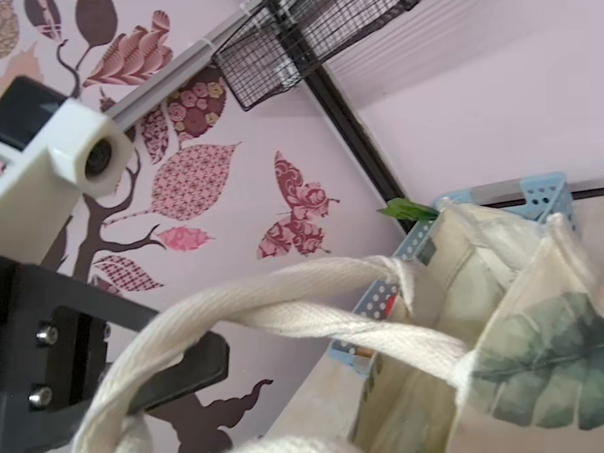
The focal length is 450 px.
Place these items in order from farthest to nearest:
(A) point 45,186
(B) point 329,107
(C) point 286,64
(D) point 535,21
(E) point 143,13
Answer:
(B) point 329,107, (E) point 143,13, (C) point 286,64, (D) point 535,21, (A) point 45,186

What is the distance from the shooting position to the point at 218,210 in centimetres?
73.3

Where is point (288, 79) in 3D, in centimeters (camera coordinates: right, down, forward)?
(-1.4, -19.0, 64.8)

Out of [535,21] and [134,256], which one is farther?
[134,256]

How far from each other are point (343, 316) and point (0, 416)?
124mm

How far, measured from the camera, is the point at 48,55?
0.644m

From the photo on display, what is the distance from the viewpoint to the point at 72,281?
7.25 inches

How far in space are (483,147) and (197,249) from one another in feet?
1.545

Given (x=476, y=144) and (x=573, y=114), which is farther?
(x=476, y=144)

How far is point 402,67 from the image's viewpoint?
0.706 metres

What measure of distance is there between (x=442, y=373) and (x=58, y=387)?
0.478ft

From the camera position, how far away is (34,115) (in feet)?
0.695

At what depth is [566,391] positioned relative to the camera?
5.67 inches

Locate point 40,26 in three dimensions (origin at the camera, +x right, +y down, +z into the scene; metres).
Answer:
(-0.328, -0.237, 0.643)

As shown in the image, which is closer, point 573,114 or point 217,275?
point 573,114

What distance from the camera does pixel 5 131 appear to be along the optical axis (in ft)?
0.685

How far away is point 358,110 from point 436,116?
6.51 inches

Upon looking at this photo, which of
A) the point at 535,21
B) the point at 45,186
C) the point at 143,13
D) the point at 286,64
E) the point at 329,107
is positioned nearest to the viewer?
the point at 45,186

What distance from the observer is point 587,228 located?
519 millimetres

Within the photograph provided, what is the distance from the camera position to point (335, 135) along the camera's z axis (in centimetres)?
85.1

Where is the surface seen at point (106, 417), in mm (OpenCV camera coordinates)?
(-61, 58, 148)

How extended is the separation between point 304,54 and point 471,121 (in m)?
0.286

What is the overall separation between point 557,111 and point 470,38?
0.492 feet
